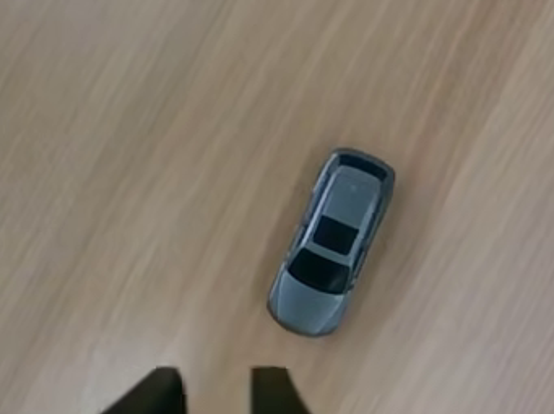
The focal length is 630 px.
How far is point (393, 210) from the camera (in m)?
0.24
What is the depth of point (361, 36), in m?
0.25
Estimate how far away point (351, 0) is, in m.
0.25
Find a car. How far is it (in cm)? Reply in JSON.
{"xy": [315, 276], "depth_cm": 22.4}
